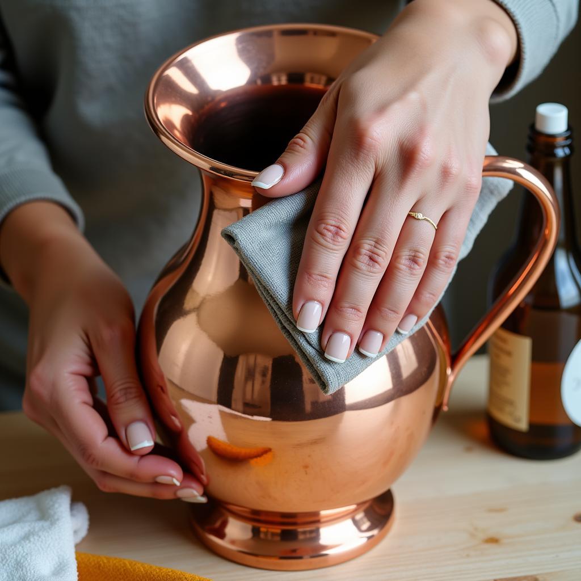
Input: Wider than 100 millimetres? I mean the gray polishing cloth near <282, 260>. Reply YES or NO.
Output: NO
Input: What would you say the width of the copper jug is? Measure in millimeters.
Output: 173
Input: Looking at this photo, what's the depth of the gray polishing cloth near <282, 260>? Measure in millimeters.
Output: 442
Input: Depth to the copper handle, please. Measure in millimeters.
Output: 511
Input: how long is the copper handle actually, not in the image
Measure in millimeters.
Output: 115
